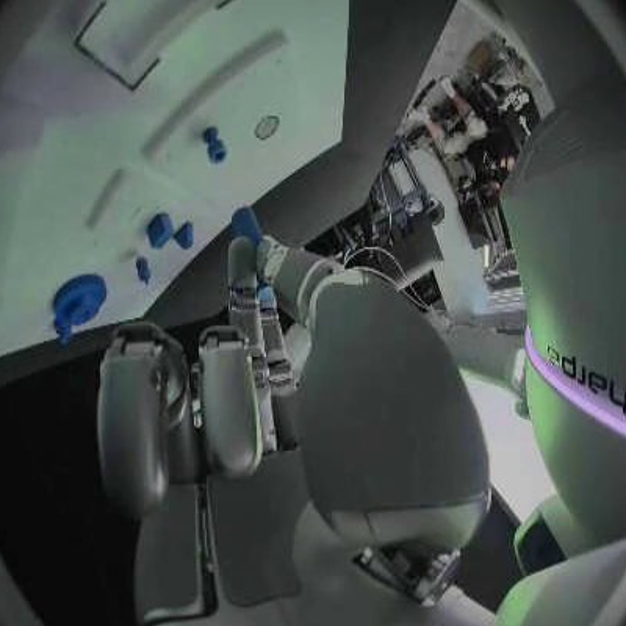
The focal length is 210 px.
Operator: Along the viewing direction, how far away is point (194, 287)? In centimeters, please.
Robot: 38.1 centimetres
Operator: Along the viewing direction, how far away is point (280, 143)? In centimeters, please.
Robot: 18.3 centimetres
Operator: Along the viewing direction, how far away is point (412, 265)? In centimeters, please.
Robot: 145.9 centimetres
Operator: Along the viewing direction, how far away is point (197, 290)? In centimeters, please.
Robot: 41.2 centimetres
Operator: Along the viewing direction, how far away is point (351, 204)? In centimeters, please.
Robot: 55.6 centimetres
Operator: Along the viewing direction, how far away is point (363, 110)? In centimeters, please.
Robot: 20.6 centimetres
